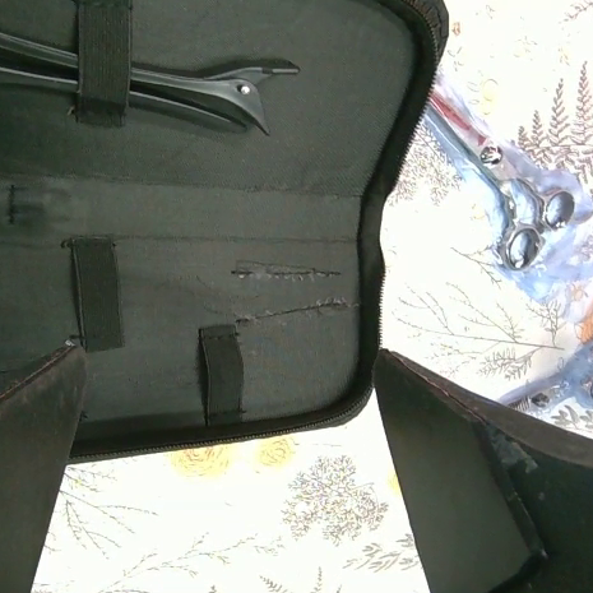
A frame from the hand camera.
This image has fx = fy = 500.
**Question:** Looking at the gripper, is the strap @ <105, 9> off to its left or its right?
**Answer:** Left

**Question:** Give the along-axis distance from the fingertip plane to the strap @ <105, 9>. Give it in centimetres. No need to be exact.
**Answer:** Approximately 8 centimetres

